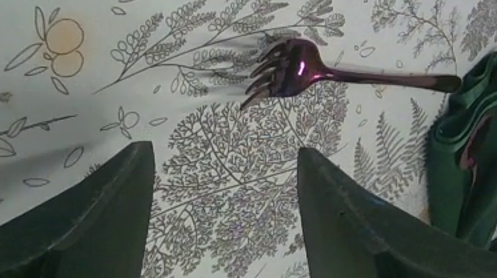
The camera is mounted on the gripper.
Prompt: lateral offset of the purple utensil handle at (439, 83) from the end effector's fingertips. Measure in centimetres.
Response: right: 12.4

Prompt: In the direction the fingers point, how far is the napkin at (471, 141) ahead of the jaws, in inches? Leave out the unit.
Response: 4.4

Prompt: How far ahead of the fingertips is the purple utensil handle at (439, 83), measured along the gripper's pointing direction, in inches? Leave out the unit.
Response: 4.7

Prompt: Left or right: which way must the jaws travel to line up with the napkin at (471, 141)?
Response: right

